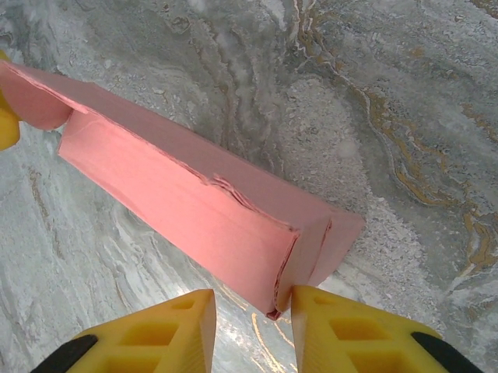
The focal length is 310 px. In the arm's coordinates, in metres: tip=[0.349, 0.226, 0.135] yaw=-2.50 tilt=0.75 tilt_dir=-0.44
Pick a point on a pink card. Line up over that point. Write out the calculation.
Pink card: at (263, 235)
Where the gripper would land: (267, 296)
Error right in the picture ≈ 0.001 m
Error up in the picture ≈ 0.020 m
Picture right, in the arm's axes = (cos(yaw), sin(yaw)) = (cos(-2.50), sin(-2.50)) = (-0.801, -0.598)
Picture up, in the arm's axes = (-sin(yaw), cos(yaw)) = (0.598, -0.801)
Move = error right * picture right + error up * picture up = 0.001 * (-0.801, -0.598) + 0.020 * (0.598, -0.801) = (0.011, -0.017) m
Goal = tip + move = (0.349, 0.226) + (0.011, -0.017) = (0.360, 0.209) m
Length of the move = sqrt(0.011^2 + (-0.017)^2) = 0.02025 m
Lined up before moving (within 0.02 m)? 0.02025 >= 0.02, so no
